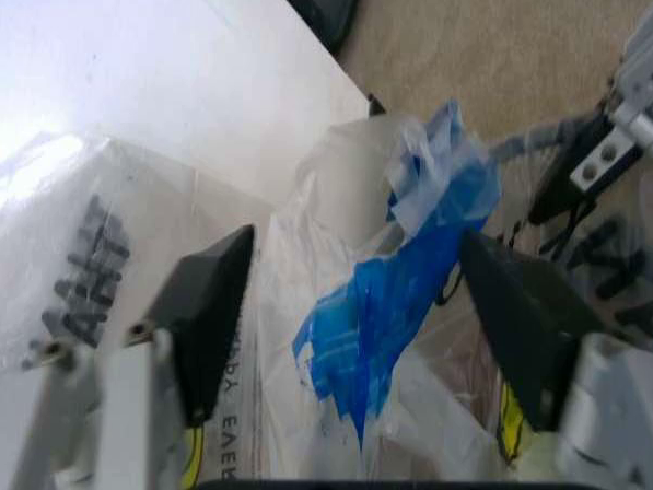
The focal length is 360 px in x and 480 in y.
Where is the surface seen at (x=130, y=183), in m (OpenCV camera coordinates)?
(-0.185, -0.044, 0.337)

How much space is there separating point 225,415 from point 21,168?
0.777 ft

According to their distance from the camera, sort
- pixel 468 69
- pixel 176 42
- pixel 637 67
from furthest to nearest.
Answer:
pixel 468 69, pixel 176 42, pixel 637 67

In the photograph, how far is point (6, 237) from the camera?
27.2 cm

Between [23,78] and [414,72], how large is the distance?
25.81 inches

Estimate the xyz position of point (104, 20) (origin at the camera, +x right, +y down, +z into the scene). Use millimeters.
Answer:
(-235, -178, 376)

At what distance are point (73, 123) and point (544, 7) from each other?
0.676 meters

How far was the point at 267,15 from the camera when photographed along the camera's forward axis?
560 millimetres

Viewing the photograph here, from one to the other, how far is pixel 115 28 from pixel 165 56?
0.177ft

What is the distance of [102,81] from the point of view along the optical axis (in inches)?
14.32

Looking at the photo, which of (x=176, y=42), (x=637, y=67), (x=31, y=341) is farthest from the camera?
(x=176, y=42)

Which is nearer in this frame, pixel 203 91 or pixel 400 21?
pixel 203 91

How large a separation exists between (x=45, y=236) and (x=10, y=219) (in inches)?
0.92

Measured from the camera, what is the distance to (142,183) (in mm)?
347

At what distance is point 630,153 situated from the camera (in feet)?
0.501

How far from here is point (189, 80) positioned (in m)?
0.439

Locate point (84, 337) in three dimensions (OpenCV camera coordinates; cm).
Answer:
(-20.6, 5.9, 30.2)

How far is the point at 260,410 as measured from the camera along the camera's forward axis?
374mm

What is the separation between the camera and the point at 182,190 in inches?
15.20

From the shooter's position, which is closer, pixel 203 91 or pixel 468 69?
pixel 203 91

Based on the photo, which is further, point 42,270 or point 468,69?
point 468,69

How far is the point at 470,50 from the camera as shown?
0.662m
